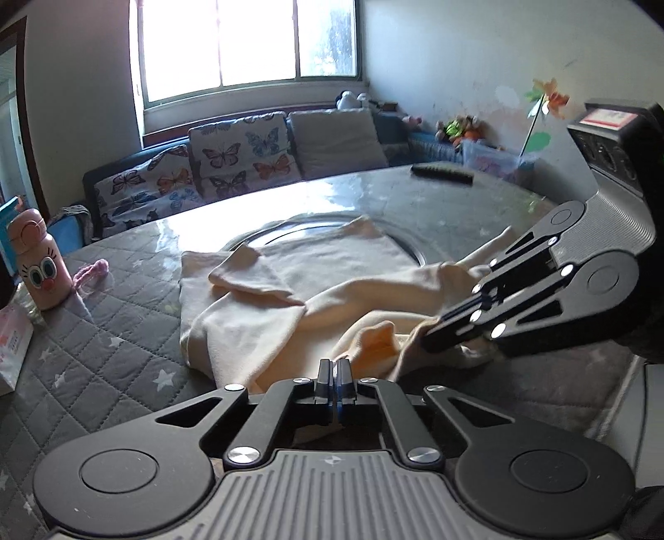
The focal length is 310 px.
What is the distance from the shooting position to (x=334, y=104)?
2.330 metres

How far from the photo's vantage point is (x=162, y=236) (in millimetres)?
491

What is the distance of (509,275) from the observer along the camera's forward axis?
0.606 feet

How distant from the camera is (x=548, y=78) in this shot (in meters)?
1.100

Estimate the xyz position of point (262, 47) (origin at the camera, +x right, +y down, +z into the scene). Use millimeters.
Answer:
(-650, -2183, 2053)

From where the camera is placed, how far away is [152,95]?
185.2 cm

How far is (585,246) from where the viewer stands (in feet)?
0.445

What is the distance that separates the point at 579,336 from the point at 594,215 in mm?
92

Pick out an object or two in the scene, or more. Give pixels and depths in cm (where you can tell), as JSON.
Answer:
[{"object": "white tissue pack", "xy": [13, 344]}, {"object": "cream garment", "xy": [299, 290]}, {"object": "dark remote", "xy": [442, 173], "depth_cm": 71.0}, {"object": "table", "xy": [124, 332], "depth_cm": 29.1}, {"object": "pink cartoon-faced bottle", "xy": [42, 266]}, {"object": "butterfly-print sofa", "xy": [199, 170], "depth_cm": 157.5}]

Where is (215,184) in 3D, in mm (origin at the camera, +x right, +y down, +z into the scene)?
(-689, -622, 1613)

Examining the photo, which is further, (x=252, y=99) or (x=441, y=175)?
(x=252, y=99)

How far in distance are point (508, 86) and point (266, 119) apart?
1.539m

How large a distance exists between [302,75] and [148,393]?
3.006 metres

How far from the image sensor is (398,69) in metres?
2.122

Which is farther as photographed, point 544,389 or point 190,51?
point 190,51

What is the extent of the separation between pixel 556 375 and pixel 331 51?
320.8 cm

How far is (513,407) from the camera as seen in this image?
0.681 feet

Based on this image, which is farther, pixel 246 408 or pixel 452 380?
pixel 452 380
